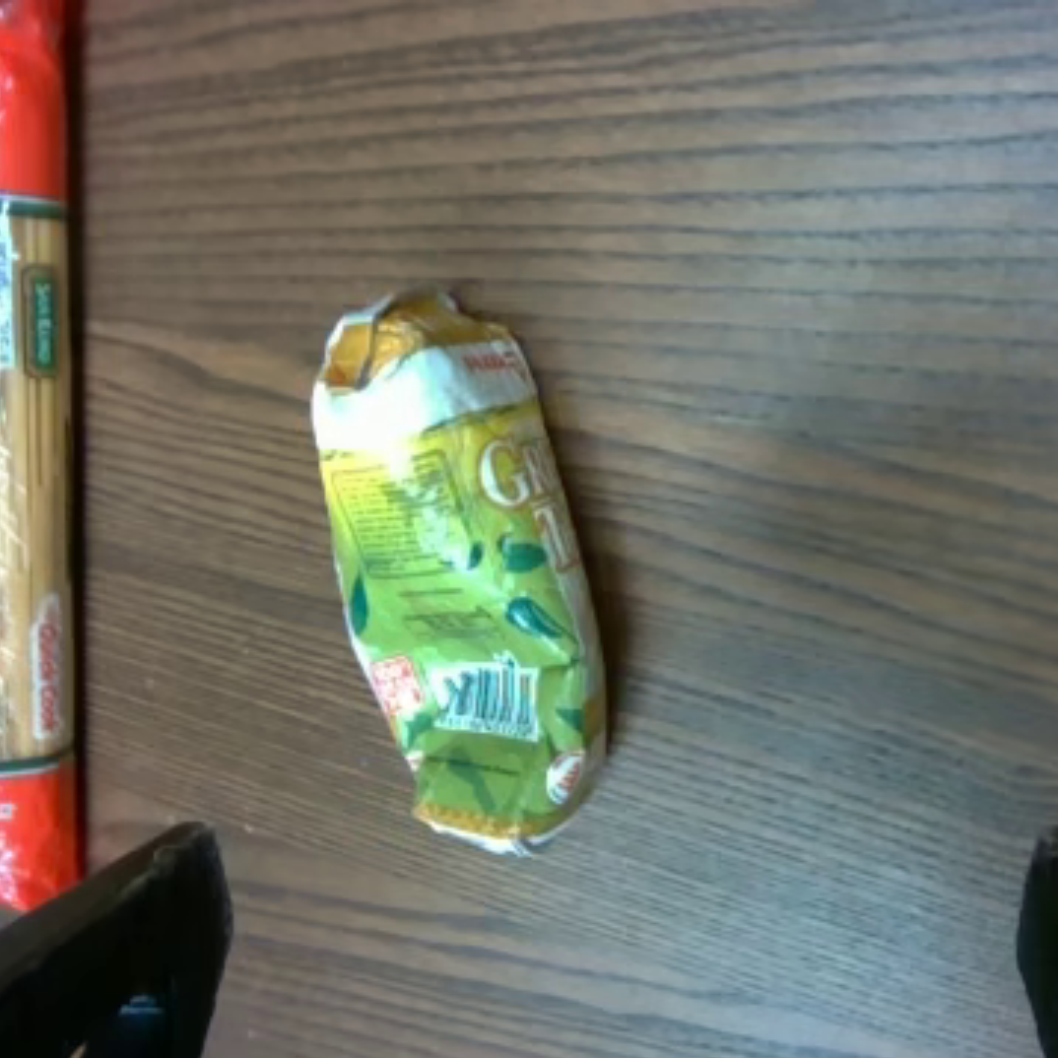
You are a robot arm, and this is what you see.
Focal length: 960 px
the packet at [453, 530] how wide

59 millimetres

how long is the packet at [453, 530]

133 millimetres

